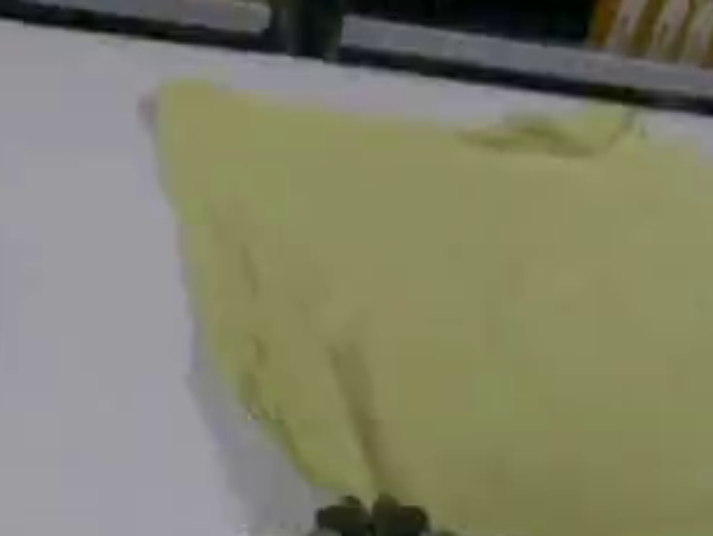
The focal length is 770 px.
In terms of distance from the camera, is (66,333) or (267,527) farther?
(66,333)

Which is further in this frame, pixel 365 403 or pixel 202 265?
pixel 202 265

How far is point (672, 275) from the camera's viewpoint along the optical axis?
1.492 feet

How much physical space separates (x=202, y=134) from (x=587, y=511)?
32.5 cm

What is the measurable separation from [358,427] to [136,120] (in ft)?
0.955

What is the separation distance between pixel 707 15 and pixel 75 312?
129.0 centimetres

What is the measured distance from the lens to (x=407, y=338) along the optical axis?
33.9 centimetres

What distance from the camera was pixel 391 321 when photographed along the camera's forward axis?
0.347 m

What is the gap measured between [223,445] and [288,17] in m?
0.912

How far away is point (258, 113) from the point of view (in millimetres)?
533

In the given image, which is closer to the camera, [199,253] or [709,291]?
[199,253]

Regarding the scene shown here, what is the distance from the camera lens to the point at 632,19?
4.234 ft

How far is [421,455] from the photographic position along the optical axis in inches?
10.84

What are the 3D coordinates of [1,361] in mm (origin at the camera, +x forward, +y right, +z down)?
(267, -126, 33)

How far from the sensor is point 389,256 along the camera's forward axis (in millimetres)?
401

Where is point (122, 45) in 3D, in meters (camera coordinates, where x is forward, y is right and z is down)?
(0.612, -0.184, -0.173)

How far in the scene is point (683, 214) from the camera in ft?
1.799

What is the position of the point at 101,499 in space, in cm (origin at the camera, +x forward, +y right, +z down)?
(22.4, -7.7, 6.9)

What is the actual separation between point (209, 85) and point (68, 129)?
0.427 feet

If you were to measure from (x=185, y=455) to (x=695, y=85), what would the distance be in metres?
1.320

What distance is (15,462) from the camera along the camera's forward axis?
0.751 ft

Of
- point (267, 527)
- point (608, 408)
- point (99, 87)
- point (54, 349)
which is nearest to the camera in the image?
point (267, 527)

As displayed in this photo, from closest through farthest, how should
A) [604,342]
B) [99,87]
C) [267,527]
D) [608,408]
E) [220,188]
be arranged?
[267,527]
[608,408]
[604,342]
[220,188]
[99,87]
